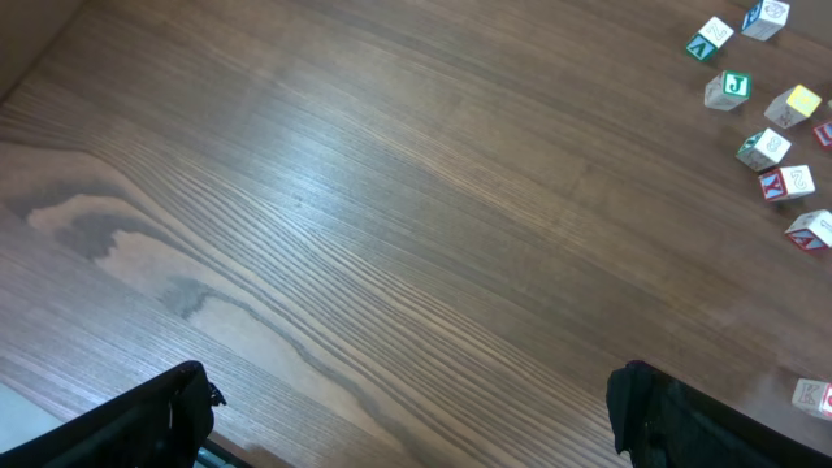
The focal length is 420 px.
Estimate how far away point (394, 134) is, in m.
0.49
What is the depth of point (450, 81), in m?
0.50
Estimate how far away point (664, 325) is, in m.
0.45
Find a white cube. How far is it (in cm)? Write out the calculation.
Location: (763, 148)
Endpoints: (749, 139), (779, 161)
Size in pixels = sqrt((779 - 749)^2 + (161 - 139)^2) = 37 px
Actual size ≈ 3.8 cm
Depth = focal length * actual size / size in pixels = 420 * 3.8 / 37 = 43.1 cm
